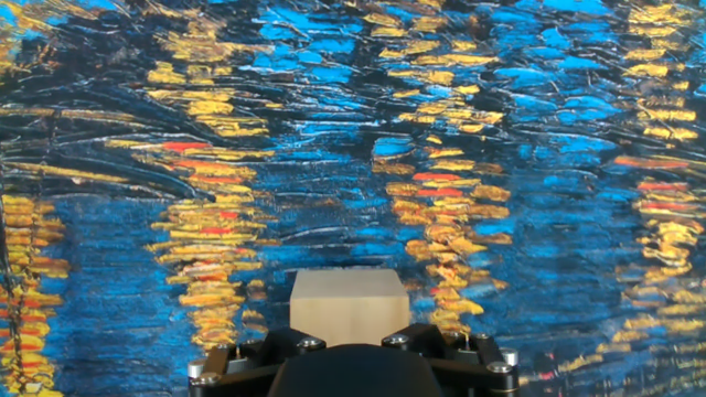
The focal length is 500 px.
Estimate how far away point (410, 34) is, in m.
0.288
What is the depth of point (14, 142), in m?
0.280
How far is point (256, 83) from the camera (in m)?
0.286
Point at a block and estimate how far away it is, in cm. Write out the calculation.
Position in the image: (349, 303)
Edges: (290, 307), (408, 307)
Size in pixels = 408 - 290 = 118 px
Physical size ≈ 5.7 cm
Depth = focal length * physical size / size in pixels = 500 * 5.7 / 118 = 24.2 cm
